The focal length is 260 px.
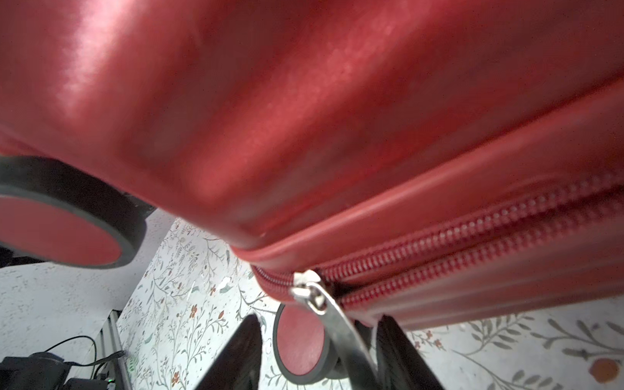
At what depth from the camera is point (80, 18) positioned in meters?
0.045

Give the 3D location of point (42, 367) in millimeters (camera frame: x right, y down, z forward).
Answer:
(-372, 223, 373)

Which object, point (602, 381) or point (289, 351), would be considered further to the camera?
point (289, 351)

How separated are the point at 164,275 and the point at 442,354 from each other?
1.884 ft

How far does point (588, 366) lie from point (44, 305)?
947 mm

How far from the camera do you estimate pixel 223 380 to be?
0.069 m

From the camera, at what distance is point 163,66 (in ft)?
0.156

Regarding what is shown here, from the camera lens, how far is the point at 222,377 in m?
0.069

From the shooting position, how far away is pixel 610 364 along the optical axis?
0.367 feet

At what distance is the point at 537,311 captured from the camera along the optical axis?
0.135 metres

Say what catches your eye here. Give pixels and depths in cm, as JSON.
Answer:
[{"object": "suitcase", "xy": [312, 98], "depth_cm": 4.6}]

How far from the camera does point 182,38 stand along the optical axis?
0.147 ft

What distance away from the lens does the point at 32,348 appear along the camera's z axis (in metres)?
0.630

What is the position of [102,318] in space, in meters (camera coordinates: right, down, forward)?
(-0.558, 0.306, 0.713)

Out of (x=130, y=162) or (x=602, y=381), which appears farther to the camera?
(x=602, y=381)

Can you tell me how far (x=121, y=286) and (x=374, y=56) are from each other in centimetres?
91.2

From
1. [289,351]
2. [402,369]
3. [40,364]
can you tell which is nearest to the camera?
[402,369]

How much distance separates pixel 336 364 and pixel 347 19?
0.595 ft
